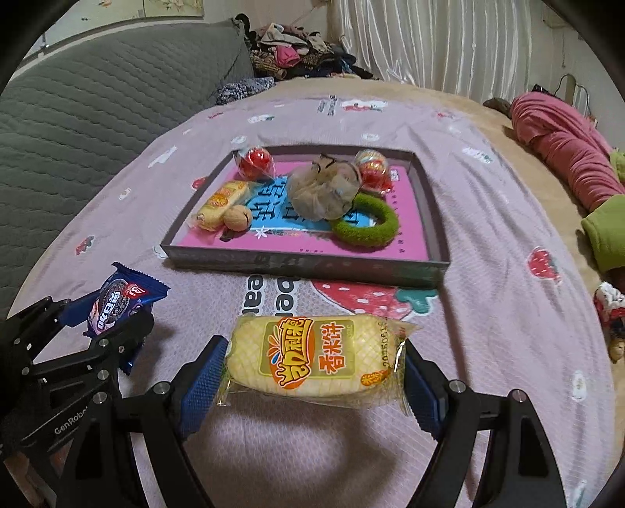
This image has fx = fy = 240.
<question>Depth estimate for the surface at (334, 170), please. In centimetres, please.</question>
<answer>It's 24.5 centimetres away.</answer>
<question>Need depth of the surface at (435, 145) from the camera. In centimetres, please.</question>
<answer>Its depth is about 37.7 centimetres.</answer>
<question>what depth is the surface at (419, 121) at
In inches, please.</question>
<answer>It's 18.6 inches away.</answer>
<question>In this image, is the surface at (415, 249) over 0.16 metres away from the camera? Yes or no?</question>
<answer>Yes</answer>
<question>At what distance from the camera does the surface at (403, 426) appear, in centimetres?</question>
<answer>It's 12.9 centimetres away.</answer>
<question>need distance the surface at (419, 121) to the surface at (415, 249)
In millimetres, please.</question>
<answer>Best guess: 465 millimetres.</answer>
